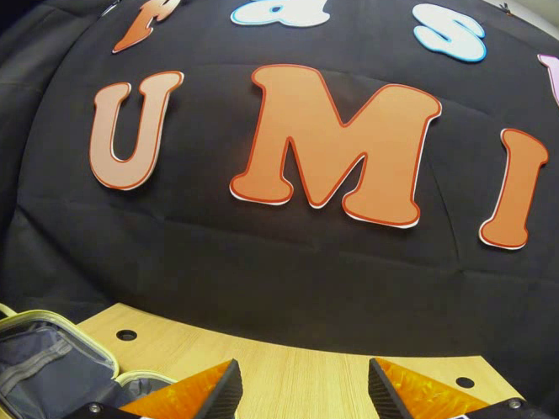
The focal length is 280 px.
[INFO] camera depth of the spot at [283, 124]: 0.460 m
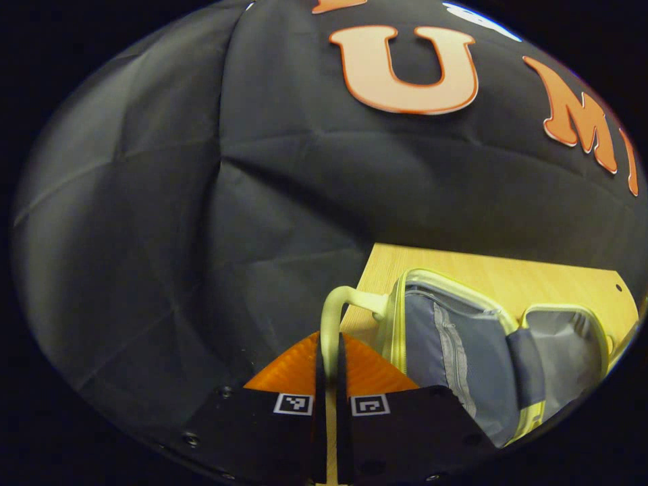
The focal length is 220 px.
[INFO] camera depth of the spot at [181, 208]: 0.457 m
